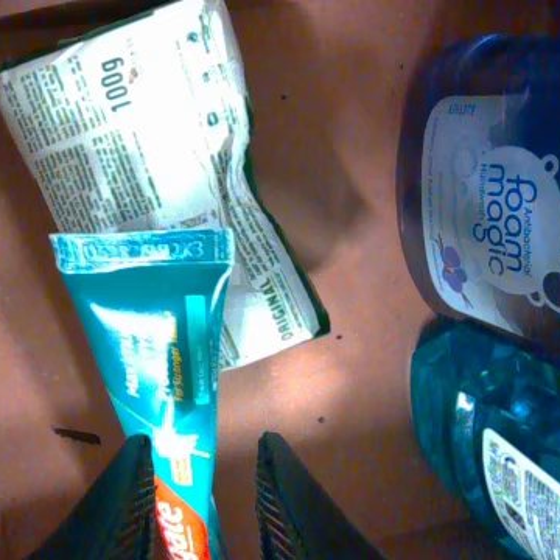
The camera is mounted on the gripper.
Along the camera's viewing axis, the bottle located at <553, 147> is 9.5 cm out.
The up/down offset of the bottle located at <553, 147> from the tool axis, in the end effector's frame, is 5.3 cm up.
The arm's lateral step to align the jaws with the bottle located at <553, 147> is 6.6 cm right.
